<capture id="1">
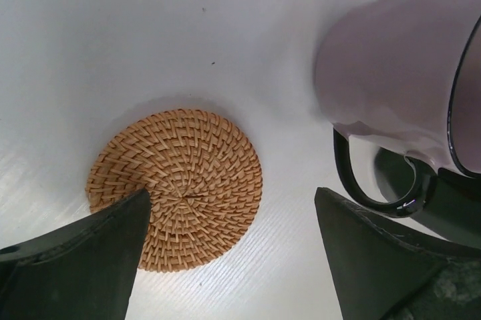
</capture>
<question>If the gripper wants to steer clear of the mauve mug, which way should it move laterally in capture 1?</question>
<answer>left</answer>
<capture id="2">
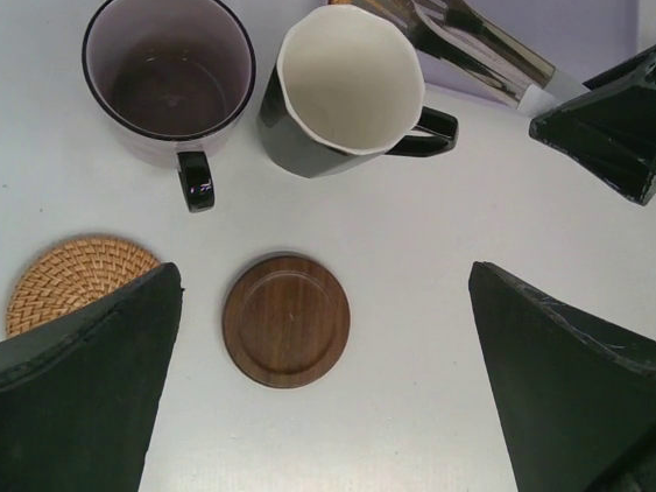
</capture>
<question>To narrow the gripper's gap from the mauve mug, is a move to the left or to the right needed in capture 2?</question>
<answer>left</answer>
